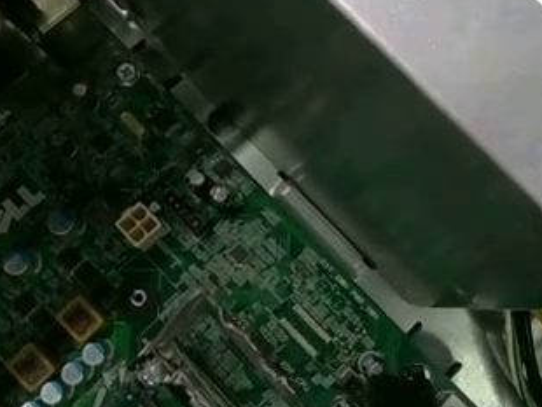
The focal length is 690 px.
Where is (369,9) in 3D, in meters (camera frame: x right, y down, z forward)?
(0.012, -0.024, 0.083)

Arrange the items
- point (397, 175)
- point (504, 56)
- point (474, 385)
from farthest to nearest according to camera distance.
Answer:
point (474, 385) → point (397, 175) → point (504, 56)

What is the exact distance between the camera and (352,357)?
0.706ft

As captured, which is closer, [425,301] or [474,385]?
[425,301]

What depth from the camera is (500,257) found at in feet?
0.350

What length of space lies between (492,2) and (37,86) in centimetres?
16.5

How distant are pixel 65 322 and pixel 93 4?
0.106 meters

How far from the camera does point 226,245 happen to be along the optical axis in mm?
221

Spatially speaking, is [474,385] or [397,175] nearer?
[397,175]

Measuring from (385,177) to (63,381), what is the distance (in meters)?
0.127

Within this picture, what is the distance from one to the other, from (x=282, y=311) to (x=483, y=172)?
14.0cm

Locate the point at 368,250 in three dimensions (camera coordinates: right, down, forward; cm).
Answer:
(3.0, 1.4, 21.3)

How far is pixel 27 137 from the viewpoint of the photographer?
22.7 centimetres

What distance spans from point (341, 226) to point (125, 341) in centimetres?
7.3

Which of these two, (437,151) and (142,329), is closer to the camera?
(437,151)

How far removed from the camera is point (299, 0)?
92 millimetres

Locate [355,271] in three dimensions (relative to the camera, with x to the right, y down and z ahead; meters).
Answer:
(0.027, 0.022, 0.223)

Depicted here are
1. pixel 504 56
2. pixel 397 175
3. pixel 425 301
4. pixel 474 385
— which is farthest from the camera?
pixel 474 385

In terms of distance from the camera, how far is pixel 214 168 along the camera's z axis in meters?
0.224

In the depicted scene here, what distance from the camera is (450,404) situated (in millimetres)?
212

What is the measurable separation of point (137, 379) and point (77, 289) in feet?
0.107

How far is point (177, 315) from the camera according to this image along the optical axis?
0.218 meters

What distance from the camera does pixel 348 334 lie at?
0.710 feet
